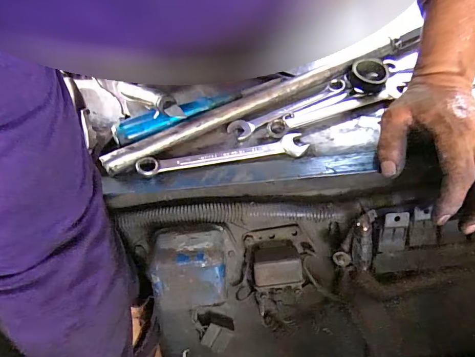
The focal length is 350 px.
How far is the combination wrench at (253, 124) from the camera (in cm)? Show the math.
Edges: (227, 133), (346, 83)
Physical size across the line of sight ~ 14.3 cm
Size in pixels = sqrt((346 - 227)**2 + (133 - 83)**2) = 129 px
Distance from the camera = focal length * physical size / size in pixels = 350 * 14.3 / 129 = 38.8 cm
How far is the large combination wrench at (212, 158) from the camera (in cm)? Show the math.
Edges: (135, 167), (310, 144)
Physical size across the line of sight ~ 17.6 cm
Size in pixels = sqrt((310 - 135)**2 + (167 - 144)**2) = 177 px
Distance from the camera = focal length * physical size / size in pixels = 350 * 17.6 / 177 = 34.8 cm
